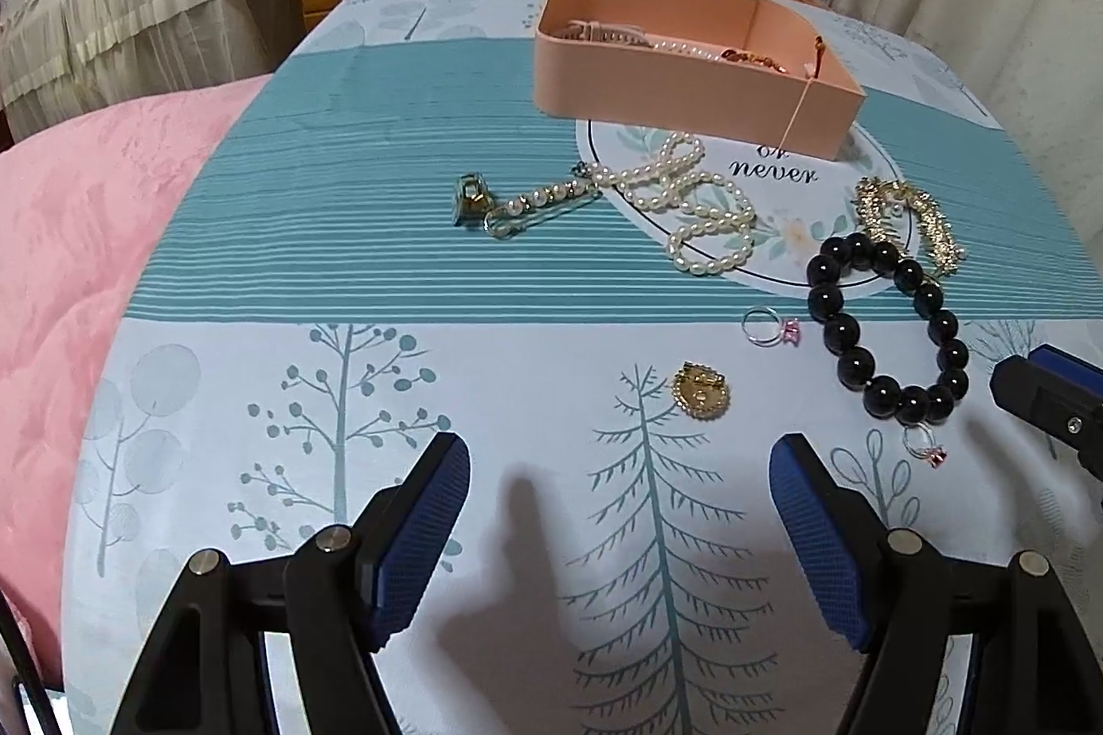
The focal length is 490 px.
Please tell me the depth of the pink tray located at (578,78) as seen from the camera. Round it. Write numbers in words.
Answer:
Twenty-two centimetres.
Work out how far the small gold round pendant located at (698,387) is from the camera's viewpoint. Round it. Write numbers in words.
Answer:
Sixteen centimetres.
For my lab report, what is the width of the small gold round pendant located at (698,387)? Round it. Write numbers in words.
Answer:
Two centimetres.
